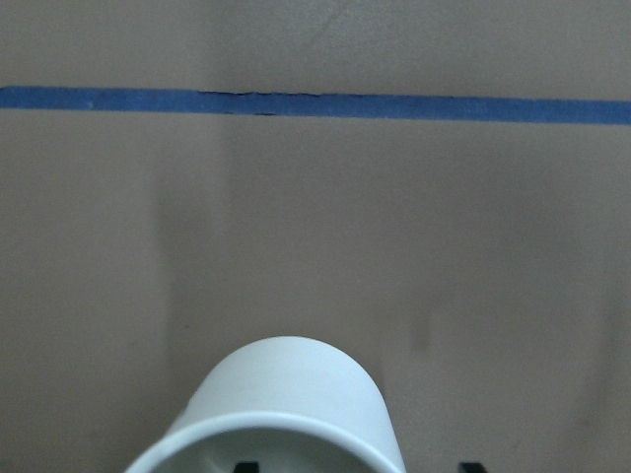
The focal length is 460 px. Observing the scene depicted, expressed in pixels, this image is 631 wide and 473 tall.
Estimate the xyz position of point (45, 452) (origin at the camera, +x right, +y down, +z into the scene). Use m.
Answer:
(-0.129, 0.104, 0.216)

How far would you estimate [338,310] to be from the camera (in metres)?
0.208

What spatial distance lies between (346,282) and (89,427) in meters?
0.139

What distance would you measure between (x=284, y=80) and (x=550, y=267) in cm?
14.5

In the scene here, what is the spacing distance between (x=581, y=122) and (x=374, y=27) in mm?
100

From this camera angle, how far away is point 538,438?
0.210 m

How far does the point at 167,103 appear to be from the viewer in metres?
0.202

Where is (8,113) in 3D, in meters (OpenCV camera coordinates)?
(-0.138, -0.054, 0.203)

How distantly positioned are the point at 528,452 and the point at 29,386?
23.5cm

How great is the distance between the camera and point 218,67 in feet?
0.656

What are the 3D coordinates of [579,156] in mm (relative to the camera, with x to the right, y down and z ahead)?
(115, -35, 200)

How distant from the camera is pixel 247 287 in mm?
208

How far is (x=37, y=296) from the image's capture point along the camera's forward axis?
0.210 metres

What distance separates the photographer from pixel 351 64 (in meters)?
0.199

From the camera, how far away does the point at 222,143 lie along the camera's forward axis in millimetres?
203

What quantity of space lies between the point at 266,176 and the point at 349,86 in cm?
5.4

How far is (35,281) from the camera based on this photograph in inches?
8.24

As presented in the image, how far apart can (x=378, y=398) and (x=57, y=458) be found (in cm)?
15.6
